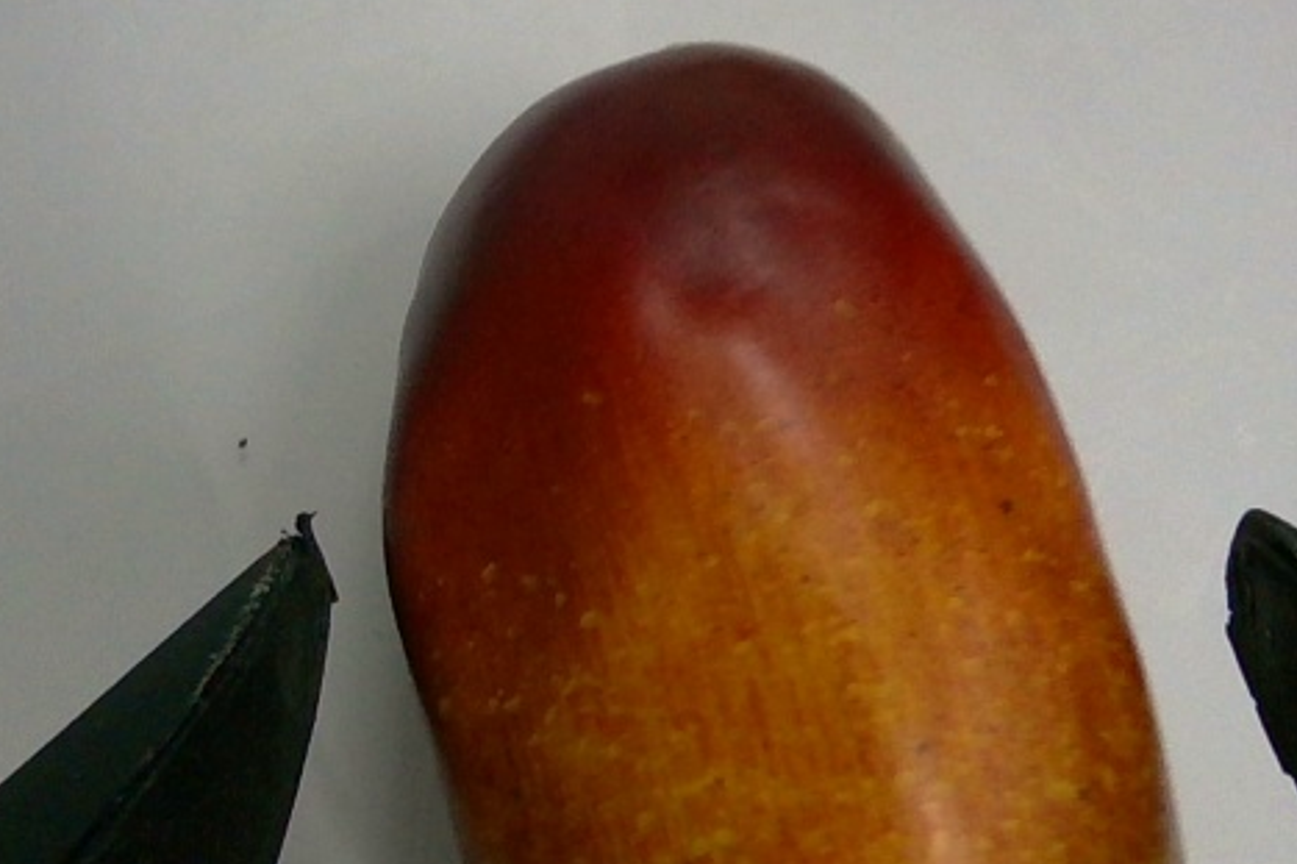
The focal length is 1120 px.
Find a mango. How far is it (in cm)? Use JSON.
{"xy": [759, 568], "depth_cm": 7.6}
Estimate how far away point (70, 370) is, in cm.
15.1
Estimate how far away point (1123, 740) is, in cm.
8.1
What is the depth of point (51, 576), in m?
0.14
